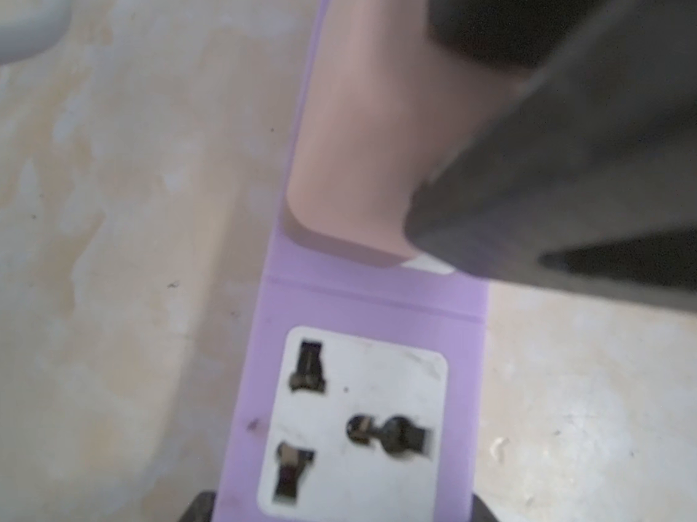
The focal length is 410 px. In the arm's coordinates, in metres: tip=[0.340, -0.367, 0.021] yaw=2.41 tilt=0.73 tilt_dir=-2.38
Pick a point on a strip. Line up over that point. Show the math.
Strip: pixel (366, 299)
Spot straight below the gripper: (318, 488)
Gap right in the image ≈ 0.008 m
Gap up in the image ≈ 0.036 m
Image right, in the arm's axes = (cos(yaw), sin(yaw)) = (cos(2.41), sin(2.41)) = (-0.744, 0.668)
Image up, in the arm's axes = (-sin(yaw), cos(yaw)) = (-0.668, -0.744)
Move = gap right × image right + gap up × image up = 0.008 × (-0.744, 0.668) + 0.036 × (-0.668, -0.744) = (-0.030, -0.021) m
New position = tip + move = (0.340, -0.367) + (-0.030, -0.021) = (0.310, -0.388) m
Distance to move = √((-0.030)² + (-0.021)²) = 0.037 m
Lined up before the move (within 0.02 m)? 0.037 ≥ 0.02, so no
